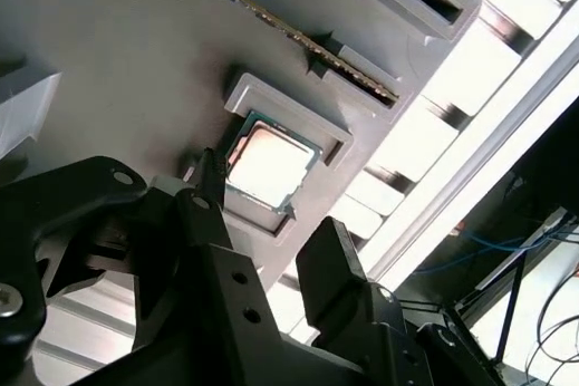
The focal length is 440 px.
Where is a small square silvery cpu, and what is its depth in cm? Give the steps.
Position in the image: (271, 160)
Edge pixels: (233, 144), (302, 183)
Size in pixels = √((302 − 233)² + (183 − 144)²) = 79 px
True size ≈ 3.7 cm
Distance = focal length × true size ÷ size in pixels = 440 × 3.7 ÷ 79 = 20.6 cm
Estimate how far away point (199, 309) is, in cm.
8.7
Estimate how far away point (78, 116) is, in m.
0.198
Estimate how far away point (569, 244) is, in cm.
110.1
